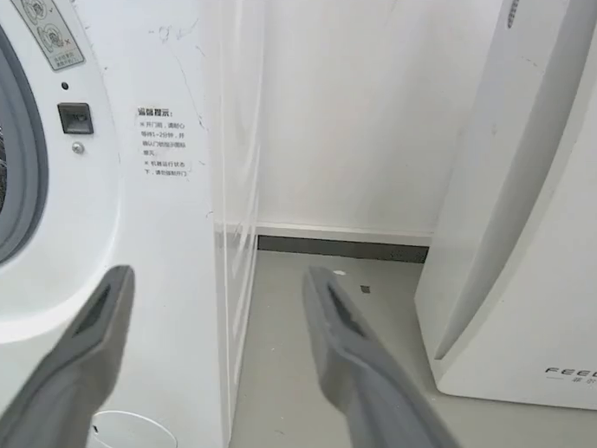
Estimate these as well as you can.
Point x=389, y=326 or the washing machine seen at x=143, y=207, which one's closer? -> the washing machine seen at x=143, y=207
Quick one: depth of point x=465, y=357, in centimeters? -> 62.8 cm
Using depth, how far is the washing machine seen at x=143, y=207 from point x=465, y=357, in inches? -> 20.1 in
